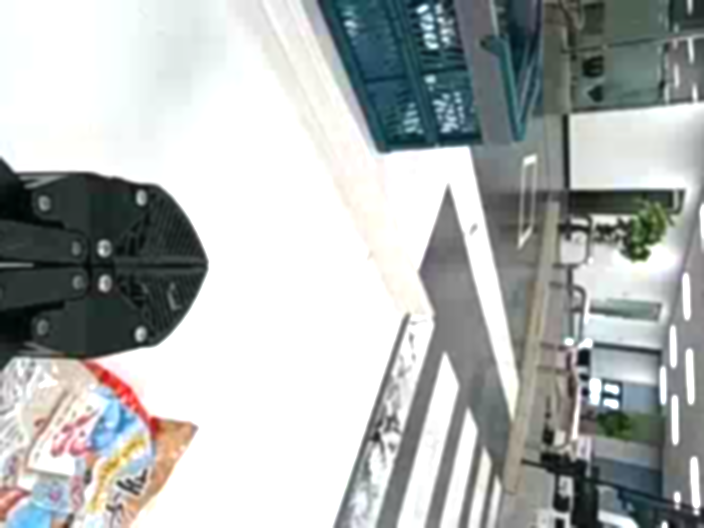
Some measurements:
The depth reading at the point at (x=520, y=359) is 21.0 feet.
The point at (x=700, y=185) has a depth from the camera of 29.5 feet.
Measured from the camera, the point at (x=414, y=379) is 9.4 feet away.
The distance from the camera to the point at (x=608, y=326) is 42.0 feet.
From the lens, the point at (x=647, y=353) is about 42.1 feet away.
